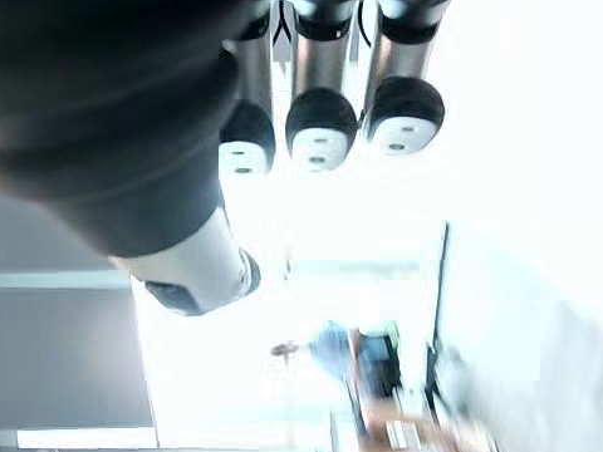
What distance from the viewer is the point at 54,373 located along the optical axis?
1.791 m

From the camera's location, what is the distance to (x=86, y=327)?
171.3 cm

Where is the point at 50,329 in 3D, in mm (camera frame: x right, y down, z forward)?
(-1129, 467, 1686)

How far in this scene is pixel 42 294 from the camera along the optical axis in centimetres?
161.0

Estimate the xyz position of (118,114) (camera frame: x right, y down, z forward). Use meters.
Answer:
(-0.031, -0.019, 0.063)

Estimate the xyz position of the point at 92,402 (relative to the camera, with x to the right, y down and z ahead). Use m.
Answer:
(-1.056, 0.891, 1.907)

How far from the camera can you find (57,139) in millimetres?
64

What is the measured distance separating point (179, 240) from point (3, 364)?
2201mm

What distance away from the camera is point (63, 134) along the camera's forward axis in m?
0.059

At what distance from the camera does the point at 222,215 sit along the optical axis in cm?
13.2

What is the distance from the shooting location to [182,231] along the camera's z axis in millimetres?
95

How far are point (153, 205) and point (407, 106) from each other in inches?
2.97

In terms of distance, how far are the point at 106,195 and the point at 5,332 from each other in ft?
6.826

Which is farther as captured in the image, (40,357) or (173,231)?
(40,357)

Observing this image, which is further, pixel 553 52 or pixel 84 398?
pixel 84 398

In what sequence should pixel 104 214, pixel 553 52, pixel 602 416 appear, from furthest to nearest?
1. pixel 602 416
2. pixel 553 52
3. pixel 104 214

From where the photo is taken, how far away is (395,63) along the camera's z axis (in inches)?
4.28

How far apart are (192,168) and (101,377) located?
2.149 m

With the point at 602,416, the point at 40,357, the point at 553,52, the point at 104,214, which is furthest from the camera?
the point at 40,357

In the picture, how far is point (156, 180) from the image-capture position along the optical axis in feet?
0.247

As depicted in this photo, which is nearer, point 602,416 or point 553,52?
point 553,52

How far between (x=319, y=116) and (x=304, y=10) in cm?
2.9
